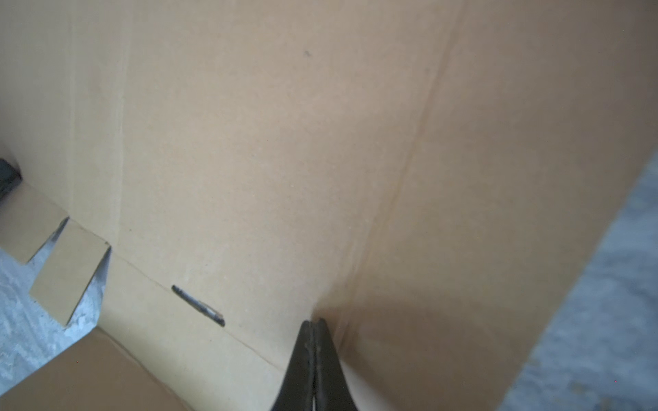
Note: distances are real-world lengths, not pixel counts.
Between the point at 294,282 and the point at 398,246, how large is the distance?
0.04 meters

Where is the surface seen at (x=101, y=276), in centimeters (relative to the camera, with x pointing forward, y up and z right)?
(15.8, -4.9, -14.5)

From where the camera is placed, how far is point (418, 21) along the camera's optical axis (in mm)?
68

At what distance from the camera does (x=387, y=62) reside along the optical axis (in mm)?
72

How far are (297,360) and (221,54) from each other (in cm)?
11.1

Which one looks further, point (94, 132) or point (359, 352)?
point (94, 132)

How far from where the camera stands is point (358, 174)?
0.263 feet

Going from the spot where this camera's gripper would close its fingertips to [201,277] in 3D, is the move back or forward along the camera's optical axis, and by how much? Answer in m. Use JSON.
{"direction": "forward", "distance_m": 0.022}

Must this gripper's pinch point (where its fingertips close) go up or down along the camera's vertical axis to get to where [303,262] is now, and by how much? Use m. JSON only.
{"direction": "up", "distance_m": 0.027}

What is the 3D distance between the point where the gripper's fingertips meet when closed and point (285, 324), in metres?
0.01

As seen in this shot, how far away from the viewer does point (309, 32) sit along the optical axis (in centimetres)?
8.1

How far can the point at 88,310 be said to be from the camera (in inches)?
6.68

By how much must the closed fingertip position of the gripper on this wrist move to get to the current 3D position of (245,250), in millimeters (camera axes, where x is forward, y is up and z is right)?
(9, 29, -29)

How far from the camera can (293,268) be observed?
95 mm

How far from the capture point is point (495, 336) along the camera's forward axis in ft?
0.23

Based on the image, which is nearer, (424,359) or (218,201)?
(424,359)

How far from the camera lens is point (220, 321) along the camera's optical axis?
4.52 inches

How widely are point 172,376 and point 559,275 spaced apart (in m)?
0.18

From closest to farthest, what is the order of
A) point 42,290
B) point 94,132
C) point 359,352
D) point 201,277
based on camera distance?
point 359,352, point 201,277, point 94,132, point 42,290

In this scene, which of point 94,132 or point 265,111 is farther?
point 94,132

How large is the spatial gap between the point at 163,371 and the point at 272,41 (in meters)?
0.18

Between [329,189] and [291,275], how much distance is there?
38 millimetres

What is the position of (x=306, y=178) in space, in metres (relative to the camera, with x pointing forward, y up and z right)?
(0.088, 0.008, -0.003)

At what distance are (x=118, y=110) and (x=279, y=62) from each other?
103 mm

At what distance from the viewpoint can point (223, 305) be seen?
0.11 m

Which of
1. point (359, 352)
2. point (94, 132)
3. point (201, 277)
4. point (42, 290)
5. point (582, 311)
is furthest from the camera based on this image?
point (42, 290)

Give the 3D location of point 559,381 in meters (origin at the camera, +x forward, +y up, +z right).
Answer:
(0.070, -0.051, 0.075)
